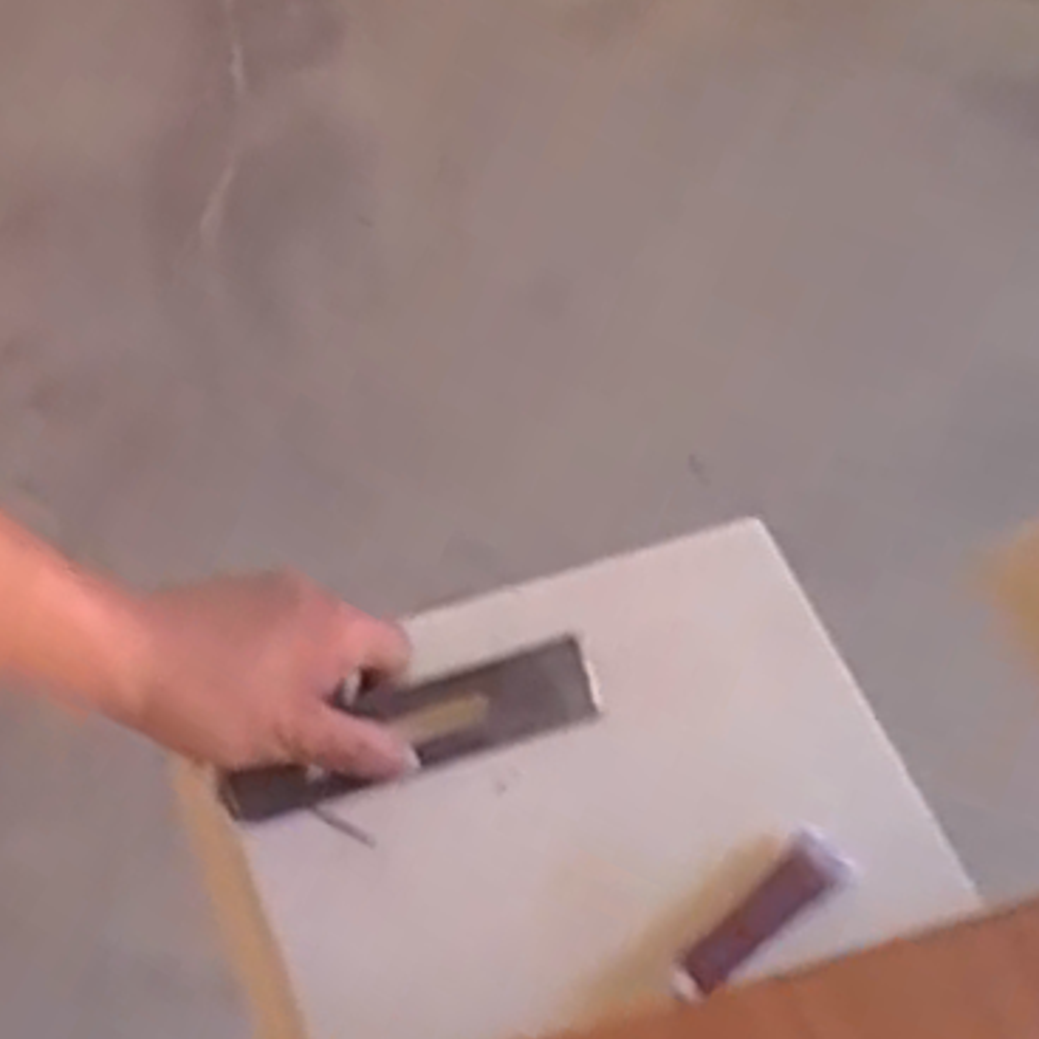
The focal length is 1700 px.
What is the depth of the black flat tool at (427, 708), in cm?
69.2
